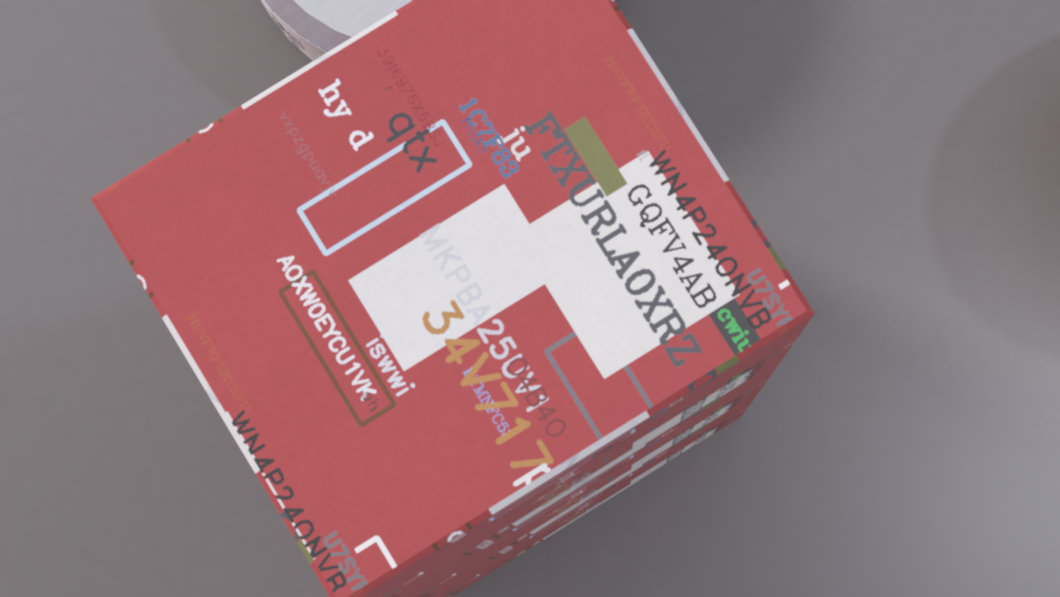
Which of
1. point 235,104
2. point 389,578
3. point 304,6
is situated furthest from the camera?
point 235,104

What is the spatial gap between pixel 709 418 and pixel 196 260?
0.130 meters

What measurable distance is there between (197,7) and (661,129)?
0.221 meters

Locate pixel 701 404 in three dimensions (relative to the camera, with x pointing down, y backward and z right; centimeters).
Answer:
(1.6, -34.2, 2.5)

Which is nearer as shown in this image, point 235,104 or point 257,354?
point 257,354

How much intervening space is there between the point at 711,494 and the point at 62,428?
13.7 centimetres

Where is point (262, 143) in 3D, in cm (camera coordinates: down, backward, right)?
(-2.0, -29.9, -3.5)

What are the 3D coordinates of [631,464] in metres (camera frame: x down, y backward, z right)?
(0.028, -0.390, 0.017)

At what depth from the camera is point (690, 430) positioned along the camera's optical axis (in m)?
0.402

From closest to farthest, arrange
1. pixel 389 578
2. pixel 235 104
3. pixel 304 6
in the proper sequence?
pixel 389 578
pixel 304 6
pixel 235 104

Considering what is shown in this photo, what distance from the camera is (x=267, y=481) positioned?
0.963ft

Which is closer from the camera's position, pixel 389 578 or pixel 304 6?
pixel 389 578

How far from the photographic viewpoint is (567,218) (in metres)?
0.296

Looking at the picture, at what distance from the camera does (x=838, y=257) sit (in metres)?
0.483

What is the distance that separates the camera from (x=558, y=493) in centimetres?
33.9

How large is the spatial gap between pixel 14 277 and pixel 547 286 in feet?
0.736

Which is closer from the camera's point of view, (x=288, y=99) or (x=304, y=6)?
(x=288, y=99)

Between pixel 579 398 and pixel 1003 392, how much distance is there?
0.678ft

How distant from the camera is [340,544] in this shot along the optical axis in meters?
0.292

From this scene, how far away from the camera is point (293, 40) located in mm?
482

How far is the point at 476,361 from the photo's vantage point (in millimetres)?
294

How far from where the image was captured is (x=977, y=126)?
0.485 m

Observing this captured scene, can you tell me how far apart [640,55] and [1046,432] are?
210 mm
